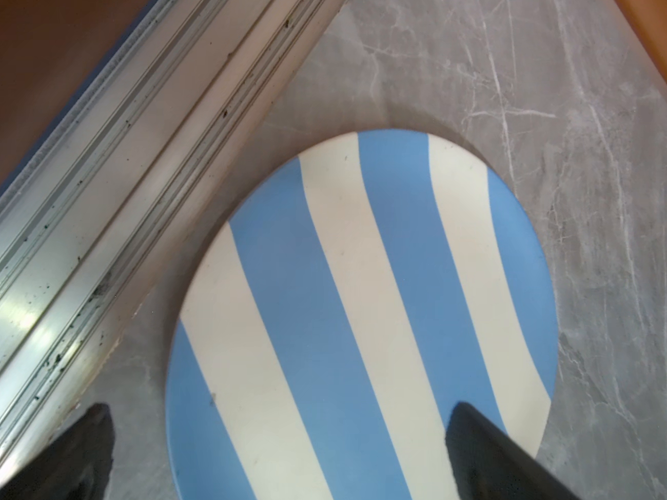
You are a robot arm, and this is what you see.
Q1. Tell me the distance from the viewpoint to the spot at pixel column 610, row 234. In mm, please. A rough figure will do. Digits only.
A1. 250

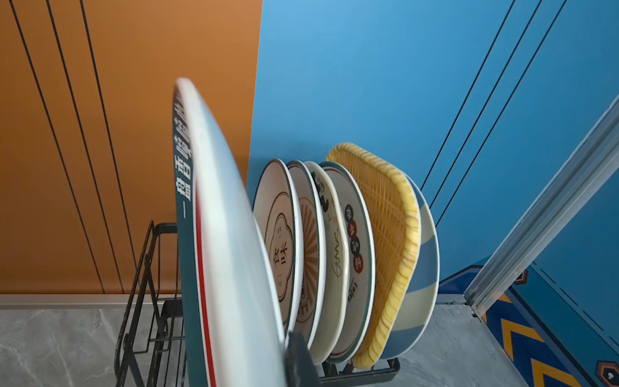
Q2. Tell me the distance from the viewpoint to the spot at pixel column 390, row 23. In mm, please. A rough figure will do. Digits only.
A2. 372

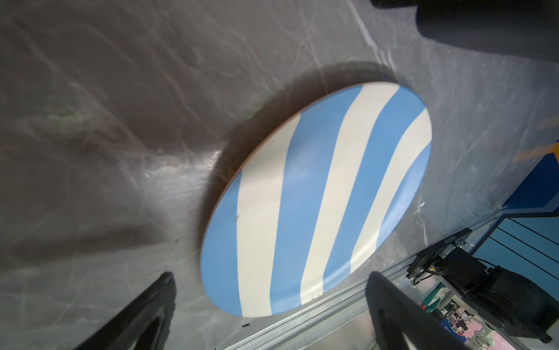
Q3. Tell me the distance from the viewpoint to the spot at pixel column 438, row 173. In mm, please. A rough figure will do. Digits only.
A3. 225

